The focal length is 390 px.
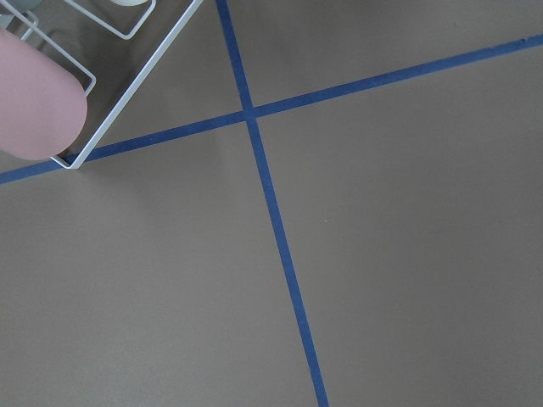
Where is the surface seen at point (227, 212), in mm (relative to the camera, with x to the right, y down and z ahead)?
(-42, 6, 378)

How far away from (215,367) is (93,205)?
0.644 ft

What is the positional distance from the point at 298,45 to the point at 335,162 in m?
0.11

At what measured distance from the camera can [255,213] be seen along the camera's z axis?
37.8 centimetres

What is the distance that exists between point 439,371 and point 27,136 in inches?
16.35

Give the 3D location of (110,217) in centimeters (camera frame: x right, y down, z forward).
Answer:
(-15.4, 1.1, 37.7)

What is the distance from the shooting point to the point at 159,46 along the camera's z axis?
0.36 m

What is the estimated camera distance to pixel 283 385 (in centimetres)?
38.9

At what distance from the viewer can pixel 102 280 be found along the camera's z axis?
15.01 inches

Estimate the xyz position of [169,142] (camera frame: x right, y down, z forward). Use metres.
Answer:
(-0.097, -0.060, 0.373)

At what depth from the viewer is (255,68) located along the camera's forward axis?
14.51 inches

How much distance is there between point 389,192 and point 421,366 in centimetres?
17.6

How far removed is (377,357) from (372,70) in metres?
0.28

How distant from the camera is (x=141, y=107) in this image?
1.215ft

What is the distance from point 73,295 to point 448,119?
397 mm

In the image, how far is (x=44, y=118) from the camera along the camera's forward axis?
10.99 inches

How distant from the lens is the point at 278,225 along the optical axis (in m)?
0.38

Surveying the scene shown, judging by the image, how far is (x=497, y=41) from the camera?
367 mm
